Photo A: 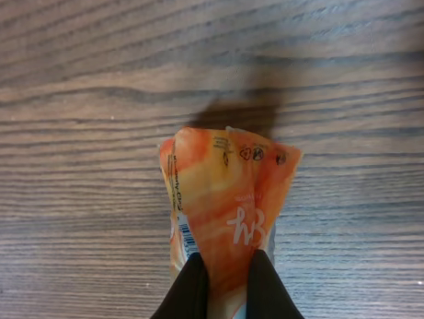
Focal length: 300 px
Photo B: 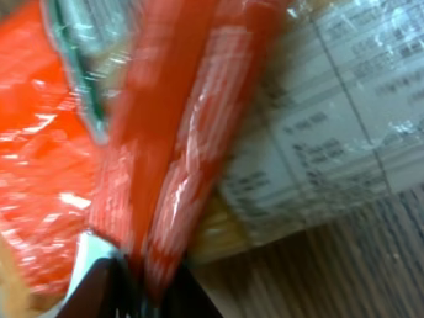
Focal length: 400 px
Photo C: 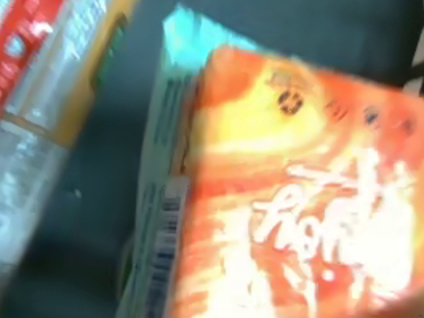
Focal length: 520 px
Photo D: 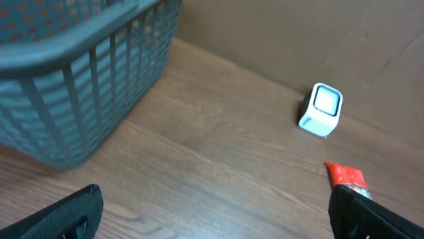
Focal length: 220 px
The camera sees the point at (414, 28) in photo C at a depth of 24.9cm.
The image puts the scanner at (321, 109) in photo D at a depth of 57.3cm.
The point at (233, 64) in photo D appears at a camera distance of 70.7cm.
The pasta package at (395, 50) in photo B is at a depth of 7.8cm.
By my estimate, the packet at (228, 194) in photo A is 8.6cm from the camera.
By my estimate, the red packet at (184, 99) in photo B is 8.0cm from the camera.
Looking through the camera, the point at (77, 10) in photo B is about 9.2cm away.
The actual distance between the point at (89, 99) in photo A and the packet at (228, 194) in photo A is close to 9.6cm.
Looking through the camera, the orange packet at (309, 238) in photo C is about 9.8cm away.
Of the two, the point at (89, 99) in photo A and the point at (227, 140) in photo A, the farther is the point at (89, 99) in photo A.
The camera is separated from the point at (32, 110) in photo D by 20.8cm.
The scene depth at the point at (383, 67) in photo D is 58.1cm.
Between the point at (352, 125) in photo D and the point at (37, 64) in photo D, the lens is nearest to the point at (37, 64) in photo D.
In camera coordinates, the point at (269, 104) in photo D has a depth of 63.2cm.
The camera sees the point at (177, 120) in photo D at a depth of 50.0cm.
